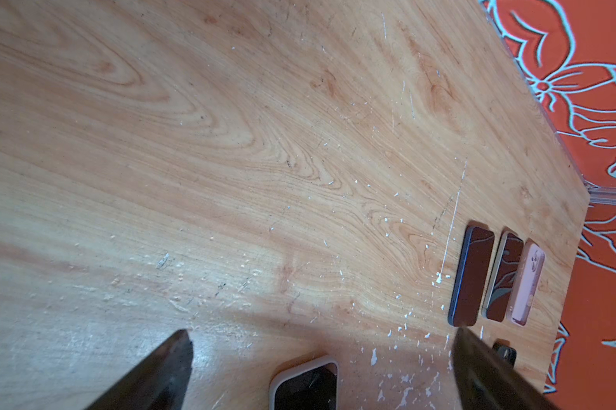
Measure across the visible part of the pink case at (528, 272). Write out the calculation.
Actual size ≈ 15.3 cm
Edge pixels: (515, 323), (536, 244)
Size in the image = √((536 - 515)² + (323 - 244)²) = 82 px
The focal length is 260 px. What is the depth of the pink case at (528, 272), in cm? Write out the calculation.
Depth = focal length × actual size / size in the image = 260 × 15.3 / 82 = 48.5 cm
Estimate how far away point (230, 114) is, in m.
0.21
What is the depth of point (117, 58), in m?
0.17
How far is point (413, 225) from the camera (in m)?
0.34
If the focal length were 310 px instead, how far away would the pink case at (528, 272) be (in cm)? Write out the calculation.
Depth = focal length × actual size / size in the image = 310 × 15.3 / 82 = 57.8 cm
